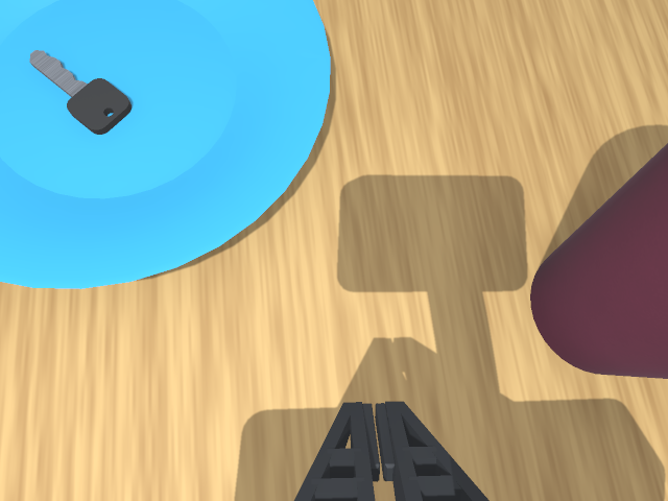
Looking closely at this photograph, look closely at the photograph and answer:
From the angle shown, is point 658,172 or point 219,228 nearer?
point 658,172

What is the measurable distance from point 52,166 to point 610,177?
9.26 inches

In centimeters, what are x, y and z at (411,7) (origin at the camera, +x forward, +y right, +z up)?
(24.1, 3.8, 11.8)

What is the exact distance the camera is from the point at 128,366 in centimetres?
18.1

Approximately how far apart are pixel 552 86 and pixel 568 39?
30 millimetres

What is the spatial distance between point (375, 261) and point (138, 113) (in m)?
0.117

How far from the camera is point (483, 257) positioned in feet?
0.666

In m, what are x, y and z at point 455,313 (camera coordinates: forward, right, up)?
(0.195, 0.048, -0.025)

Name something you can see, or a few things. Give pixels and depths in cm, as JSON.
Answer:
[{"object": "plate", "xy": [176, 141], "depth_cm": 20.6}, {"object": "key", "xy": [86, 96], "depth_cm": 20.5}]

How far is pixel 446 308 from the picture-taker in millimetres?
195

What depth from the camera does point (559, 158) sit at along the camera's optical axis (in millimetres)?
220

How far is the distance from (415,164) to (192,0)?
0.417ft

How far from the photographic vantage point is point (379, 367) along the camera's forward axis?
0.612ft

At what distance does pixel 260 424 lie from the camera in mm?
178

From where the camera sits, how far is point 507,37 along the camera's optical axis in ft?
0.785

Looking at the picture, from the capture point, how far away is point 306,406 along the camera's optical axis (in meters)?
0.180

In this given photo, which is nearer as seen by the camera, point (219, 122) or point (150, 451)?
point (150, 451)

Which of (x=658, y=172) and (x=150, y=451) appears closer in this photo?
(x=658, y=172)
